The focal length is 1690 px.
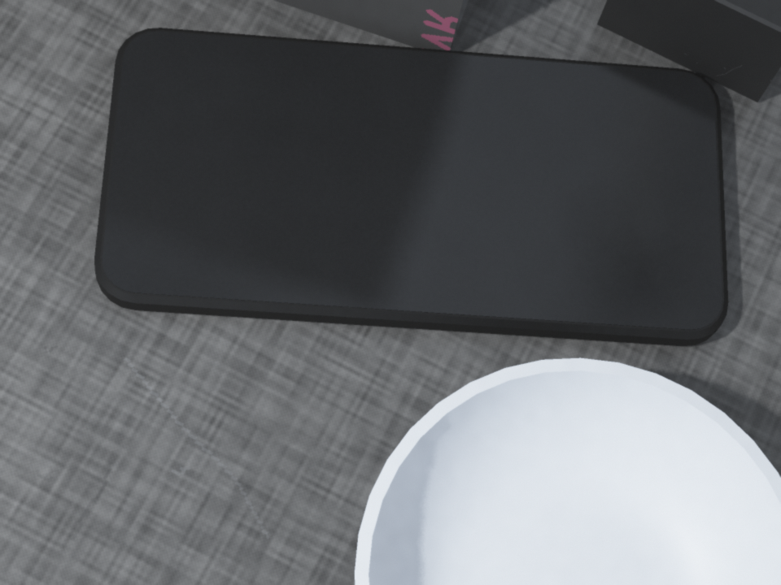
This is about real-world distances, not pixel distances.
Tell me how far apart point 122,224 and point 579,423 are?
11.9cm

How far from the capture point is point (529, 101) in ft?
1.401

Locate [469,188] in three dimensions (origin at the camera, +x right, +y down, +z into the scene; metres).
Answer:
(0.020, -0.026, 0.417)

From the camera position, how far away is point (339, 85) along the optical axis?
42.3 cm

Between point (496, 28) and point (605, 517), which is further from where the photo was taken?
point (496, 28)

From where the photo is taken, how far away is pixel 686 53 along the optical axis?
43.8 centimetres

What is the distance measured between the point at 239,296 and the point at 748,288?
128 millimetres

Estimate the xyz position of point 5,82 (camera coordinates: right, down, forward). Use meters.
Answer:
(-0.097, -0.053, 0.424)

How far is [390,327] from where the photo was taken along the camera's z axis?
0.410 m

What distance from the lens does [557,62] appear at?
0.432 metres

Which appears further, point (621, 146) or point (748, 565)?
point (621, 146)

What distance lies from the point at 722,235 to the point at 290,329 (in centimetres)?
11.0

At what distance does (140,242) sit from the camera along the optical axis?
0.403 meters

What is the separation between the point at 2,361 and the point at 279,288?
0.221 ft

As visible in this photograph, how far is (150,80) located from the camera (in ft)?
1.374

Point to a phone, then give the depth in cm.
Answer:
[412,189], 41.5 cm

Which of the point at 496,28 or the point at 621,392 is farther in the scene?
the point at 496,28

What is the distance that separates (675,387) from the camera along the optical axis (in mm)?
382
